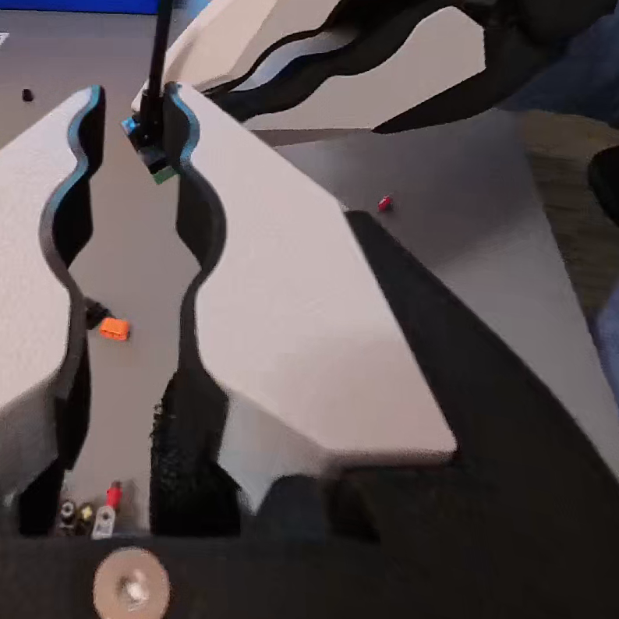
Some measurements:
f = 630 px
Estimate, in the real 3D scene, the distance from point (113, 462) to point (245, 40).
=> roughly 225 mm
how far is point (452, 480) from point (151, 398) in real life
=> roughly 273 mm
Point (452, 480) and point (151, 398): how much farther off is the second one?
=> roughly 255 mm
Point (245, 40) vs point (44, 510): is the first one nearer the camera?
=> yes
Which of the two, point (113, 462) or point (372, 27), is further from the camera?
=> point (113, 462)
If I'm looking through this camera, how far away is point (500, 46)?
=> roughly 192 mm
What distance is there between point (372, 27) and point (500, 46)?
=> roughly 39 mm
